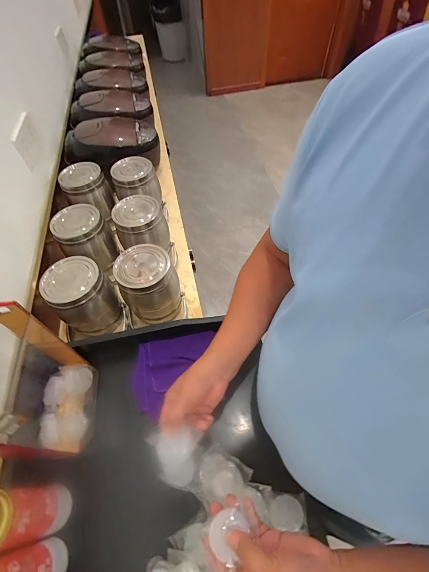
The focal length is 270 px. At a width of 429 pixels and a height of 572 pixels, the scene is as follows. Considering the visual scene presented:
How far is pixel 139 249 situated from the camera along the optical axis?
2.118 feet

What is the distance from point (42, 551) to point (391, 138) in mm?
630

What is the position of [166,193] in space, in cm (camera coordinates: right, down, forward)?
(-18.7, -35.5, 104.9)

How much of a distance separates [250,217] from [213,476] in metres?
1.857

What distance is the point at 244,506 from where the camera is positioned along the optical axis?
351mm

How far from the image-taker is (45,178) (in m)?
0.850

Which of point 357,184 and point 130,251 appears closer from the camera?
point 357,184

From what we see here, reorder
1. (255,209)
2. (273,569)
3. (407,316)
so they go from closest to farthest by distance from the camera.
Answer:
(407,316)
(273,569)
(255,209)

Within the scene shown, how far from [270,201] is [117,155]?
1473 millimetres

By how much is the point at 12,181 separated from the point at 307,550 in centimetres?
100.7

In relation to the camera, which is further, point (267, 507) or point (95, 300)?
point (95, 300)

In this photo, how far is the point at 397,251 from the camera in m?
0.191

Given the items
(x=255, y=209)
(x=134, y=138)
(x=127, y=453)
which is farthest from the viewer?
(x=255, y=209)

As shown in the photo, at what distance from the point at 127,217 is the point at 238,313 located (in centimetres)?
43.7

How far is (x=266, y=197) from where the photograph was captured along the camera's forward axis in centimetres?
225.0

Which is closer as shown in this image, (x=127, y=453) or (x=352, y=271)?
(x=352, y=271)

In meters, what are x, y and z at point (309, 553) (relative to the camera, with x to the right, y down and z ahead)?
(0.107, 0.301, 0.305)

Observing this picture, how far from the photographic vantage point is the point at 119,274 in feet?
1.962

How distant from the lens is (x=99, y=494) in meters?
0.538

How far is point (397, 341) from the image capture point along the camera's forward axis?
0.645ft

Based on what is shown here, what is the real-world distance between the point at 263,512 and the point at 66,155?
117.5 centimetres

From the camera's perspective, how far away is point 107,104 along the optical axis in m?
1.145

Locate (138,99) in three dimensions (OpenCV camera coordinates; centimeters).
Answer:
(-34.0, -83.2, 121.0)
